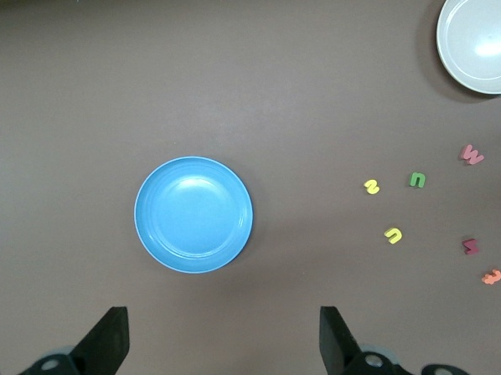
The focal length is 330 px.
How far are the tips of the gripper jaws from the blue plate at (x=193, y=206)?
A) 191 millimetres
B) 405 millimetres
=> B) 405 millimetres
